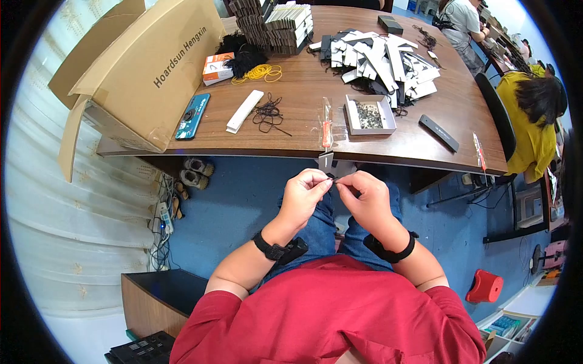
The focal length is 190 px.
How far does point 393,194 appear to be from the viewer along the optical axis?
49.7cm

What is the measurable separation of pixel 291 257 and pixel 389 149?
1.045 ft

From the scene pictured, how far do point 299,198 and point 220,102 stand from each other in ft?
1.237

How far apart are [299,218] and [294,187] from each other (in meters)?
0.054

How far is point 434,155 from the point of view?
366 millimetres

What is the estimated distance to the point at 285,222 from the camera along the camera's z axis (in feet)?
1.025

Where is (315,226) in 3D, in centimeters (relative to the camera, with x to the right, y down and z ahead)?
(6.8, 14.2, 51.6)

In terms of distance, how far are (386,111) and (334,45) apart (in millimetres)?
282

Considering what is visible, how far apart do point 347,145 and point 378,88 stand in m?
0.183

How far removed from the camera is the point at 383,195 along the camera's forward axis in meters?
0.271

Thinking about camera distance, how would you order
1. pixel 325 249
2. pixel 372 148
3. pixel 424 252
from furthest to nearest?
pixel 325 249, pixel 372 148, pixel 424 252

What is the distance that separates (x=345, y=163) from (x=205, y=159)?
0.924 meters

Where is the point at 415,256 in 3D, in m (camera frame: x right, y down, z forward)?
(0.234, 0.150, 0.271)

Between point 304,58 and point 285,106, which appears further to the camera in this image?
point 304,58

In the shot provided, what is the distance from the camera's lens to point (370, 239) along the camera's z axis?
1.138 ft

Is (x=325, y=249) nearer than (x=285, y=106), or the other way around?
(x=285, y=106)

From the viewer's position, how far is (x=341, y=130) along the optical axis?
1.319 ft

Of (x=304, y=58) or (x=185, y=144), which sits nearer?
(x=185, y=144)

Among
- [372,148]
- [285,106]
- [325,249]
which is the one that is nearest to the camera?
[372,148]

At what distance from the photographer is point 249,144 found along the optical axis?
0.424m

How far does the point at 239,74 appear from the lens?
1.635ft

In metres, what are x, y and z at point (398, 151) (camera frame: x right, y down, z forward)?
(0.246, -0.058, 0.378)

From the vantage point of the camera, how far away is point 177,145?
45.8 cm
